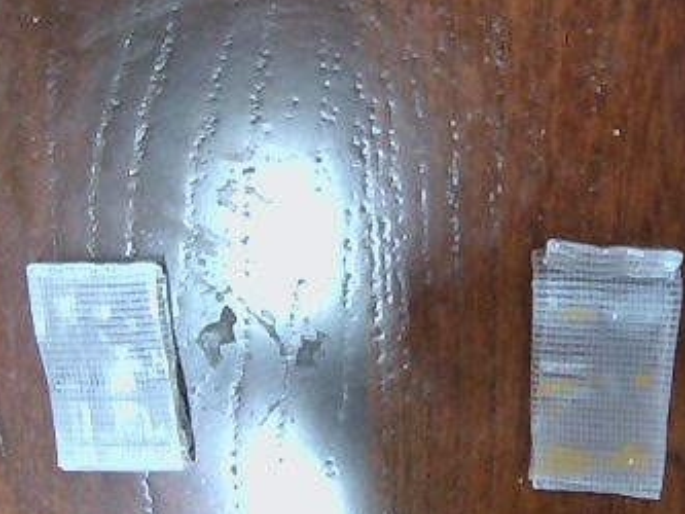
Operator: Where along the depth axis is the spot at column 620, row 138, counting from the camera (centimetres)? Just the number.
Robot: 20.4
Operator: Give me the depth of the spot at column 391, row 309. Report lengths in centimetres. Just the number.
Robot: 22.1
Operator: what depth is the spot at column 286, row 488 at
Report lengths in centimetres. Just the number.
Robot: 23.6
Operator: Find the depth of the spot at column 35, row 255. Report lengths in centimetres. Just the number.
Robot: 23.6
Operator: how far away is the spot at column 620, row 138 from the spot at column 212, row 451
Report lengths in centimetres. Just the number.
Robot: 12.2
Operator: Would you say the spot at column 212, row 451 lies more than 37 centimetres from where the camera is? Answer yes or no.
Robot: no
